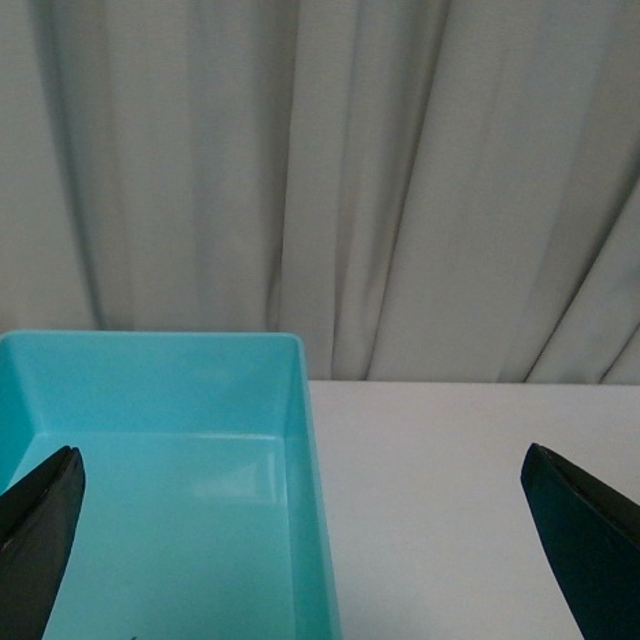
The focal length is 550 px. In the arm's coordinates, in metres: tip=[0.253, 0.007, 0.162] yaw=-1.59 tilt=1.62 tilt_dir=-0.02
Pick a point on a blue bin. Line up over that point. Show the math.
Blue bin: pixel (166, 391)
Where the gripper would land: below the picture
Offset right in the picture ≈ -0.070 m
Offset up in the picture ≈ 0.300 m
Picture right, in the arm's axes = (cos(yaw), sin(yaw)) = (cos(-1.59), sin(-1.59)) = (-0.019, -1.000)
Picture up, in the arm's axes = (-sin(yaw), cos(yaw)) = (1.000, -0.019)
Move = offset right * picture right + offset up * picture up = -0.070 * (-0.019, -1.000) + 0.300 * (1.000, -0.019) = (0.301, 0.064) m
Target = tip + move = (0.253, 0.007) + (0.301, 0.064) = (0.554, 0.071) m
Distance to move = sqrt(0.301^2 + 0.064^2) = 0.308 m
Lined up to begin with (within 0.02 m)? 0.308 >= 0.02, so no
